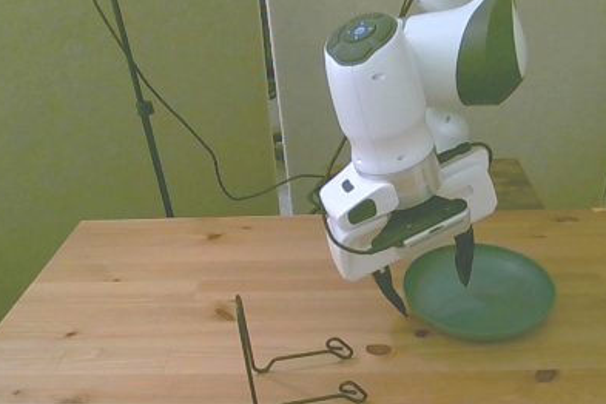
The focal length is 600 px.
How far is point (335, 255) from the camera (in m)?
0.656
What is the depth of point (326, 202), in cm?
64.1
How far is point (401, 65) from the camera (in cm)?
54.4
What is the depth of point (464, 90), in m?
0.597
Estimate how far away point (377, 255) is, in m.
0.675
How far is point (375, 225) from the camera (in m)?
0.656
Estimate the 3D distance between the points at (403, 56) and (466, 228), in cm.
24.0
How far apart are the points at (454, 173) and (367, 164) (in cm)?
10.9
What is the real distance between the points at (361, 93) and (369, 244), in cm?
17.9
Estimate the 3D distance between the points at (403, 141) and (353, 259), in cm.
15.1
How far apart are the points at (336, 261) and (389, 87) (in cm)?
20.2
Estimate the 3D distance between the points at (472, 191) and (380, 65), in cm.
20.4
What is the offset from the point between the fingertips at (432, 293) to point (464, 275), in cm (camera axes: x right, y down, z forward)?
3.9, -2.4, -1.3
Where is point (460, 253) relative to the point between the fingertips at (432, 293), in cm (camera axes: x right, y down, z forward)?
2.9, -5.1, -3.6
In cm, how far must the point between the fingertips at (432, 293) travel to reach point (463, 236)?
9.1
